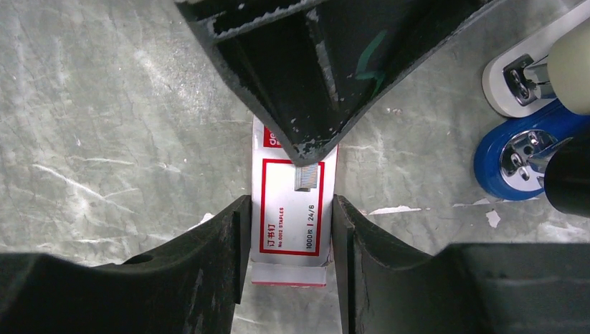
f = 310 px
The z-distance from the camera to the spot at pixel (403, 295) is 5 cm.
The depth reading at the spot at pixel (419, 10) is 8 cm.
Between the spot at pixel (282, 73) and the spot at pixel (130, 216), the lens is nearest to the spot at pixel (282, 73).
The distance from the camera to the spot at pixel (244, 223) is 13 cm.
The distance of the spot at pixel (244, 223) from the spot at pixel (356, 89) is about 7 cm.
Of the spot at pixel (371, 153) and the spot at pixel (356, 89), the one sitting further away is the spot at pixel (371, 153).
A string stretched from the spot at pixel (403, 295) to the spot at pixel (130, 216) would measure 15 cm.
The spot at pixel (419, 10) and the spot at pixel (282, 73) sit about 4 cm from each other.
